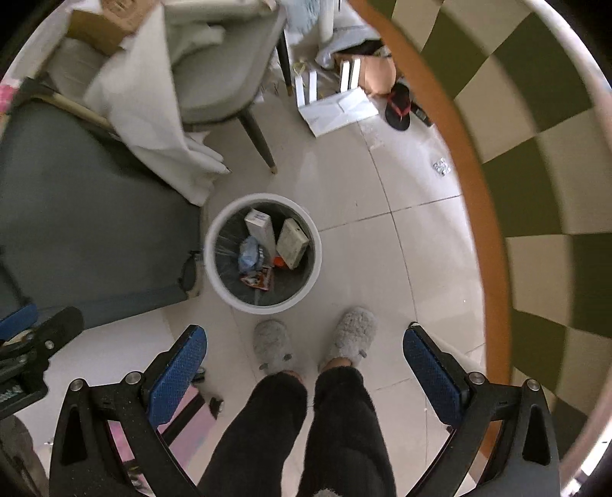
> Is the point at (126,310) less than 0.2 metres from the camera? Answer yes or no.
no
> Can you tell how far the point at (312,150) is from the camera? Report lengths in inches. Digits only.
28.9
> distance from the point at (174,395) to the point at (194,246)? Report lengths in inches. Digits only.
28.8
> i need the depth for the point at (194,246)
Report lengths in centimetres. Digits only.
72.1
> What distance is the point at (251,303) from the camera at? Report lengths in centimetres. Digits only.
49.9
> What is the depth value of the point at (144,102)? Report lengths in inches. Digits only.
10.4
